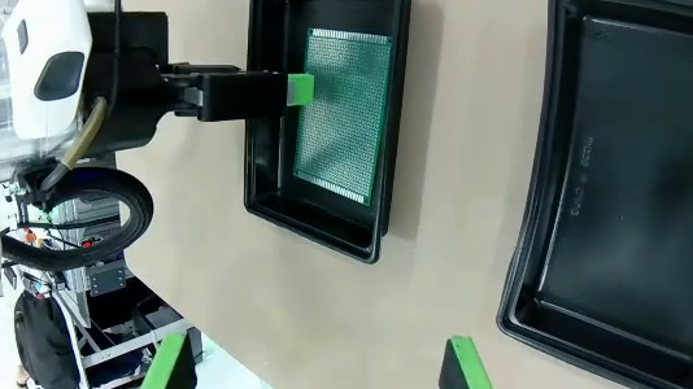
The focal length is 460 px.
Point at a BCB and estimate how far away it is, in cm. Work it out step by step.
Location: (344, 114)
Edge pixels: (332, 191), (351, 32)
Span in pixels = √((351 - 332)² + (191 - 32)²) = 160 px
Physical span ≈ 12.0 cm
Distance from the camera = focal length · physical span / span in pixels = 460 · 12.0 / 160 = 34.5 cm
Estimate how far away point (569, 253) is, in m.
0.235
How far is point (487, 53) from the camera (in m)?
0.246
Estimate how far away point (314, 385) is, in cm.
42.4
